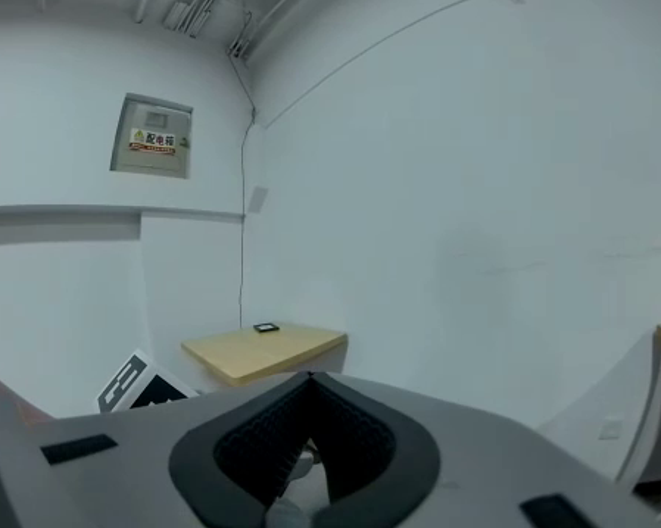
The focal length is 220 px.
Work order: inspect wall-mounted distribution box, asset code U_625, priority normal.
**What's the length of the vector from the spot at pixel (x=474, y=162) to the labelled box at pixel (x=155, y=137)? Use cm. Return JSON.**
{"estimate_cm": 156.5}

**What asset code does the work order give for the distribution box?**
U_625

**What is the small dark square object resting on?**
The light wooden tabletop

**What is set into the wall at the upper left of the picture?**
An electrical distribution box

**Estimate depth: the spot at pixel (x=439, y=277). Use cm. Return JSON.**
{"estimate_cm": 74.9}

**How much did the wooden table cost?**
The photo doesn't show what the table cost, so I can't tell.

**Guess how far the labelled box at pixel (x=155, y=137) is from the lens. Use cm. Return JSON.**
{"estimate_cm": 95.6}

